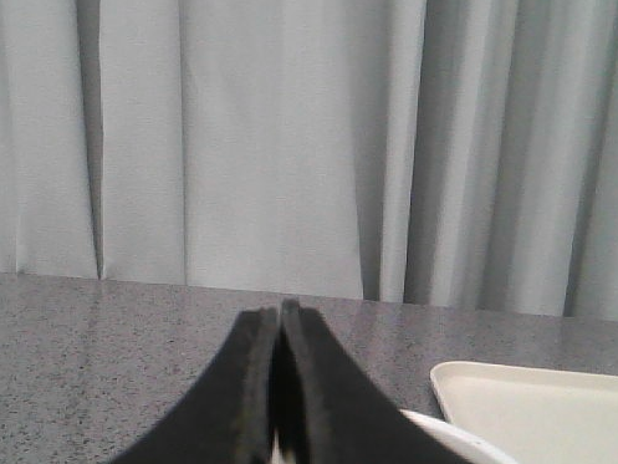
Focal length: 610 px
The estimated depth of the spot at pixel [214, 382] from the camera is 8.9 cm.
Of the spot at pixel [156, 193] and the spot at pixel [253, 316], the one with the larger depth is the spot at pixel [156, 193].
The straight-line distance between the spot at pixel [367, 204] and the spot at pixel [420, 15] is 19.7 cm.
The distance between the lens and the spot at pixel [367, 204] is 65.4 cm.
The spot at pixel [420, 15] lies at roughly 59.9 cm from the camera.
